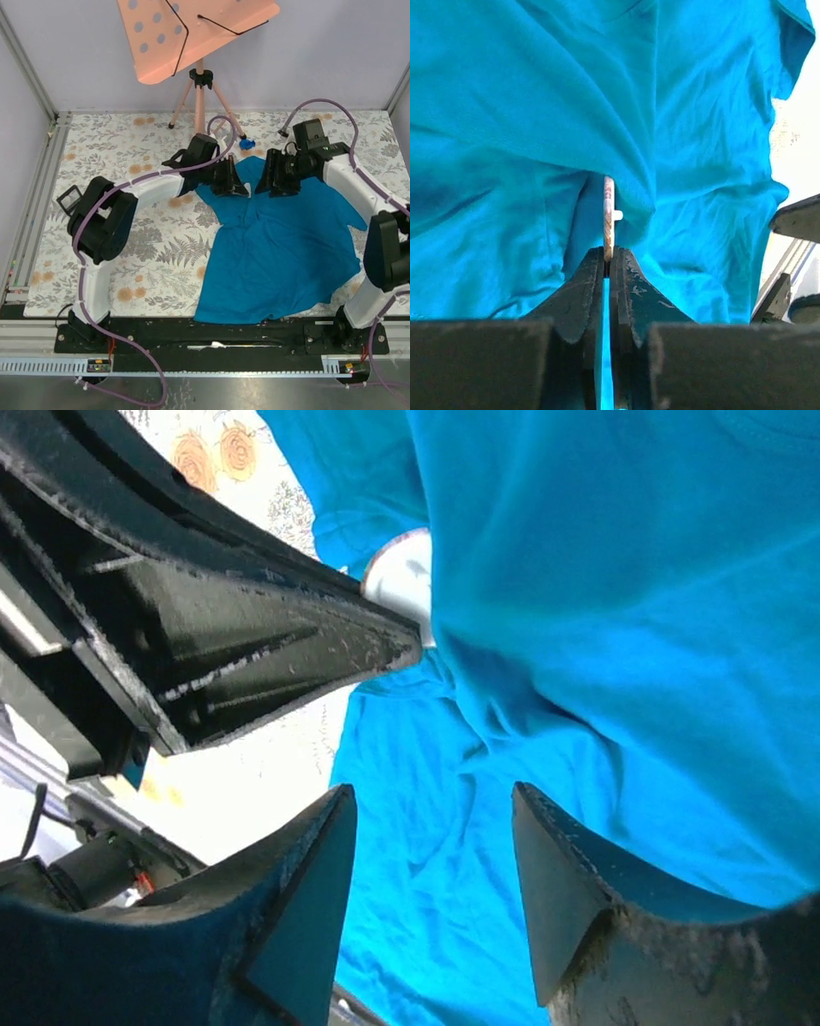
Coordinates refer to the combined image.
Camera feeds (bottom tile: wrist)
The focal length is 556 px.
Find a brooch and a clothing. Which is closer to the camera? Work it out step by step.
Brooch: pixel (406, 578), depth ≈ 16.8 cm
Clothing: pixel (682, 641), depth ≈ 21.2 cm
Comparison: 16.8 < 21.2
Closer to the camera: brooch
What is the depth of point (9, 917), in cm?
3.5
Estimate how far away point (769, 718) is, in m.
0.21
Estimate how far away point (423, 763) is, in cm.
30.8
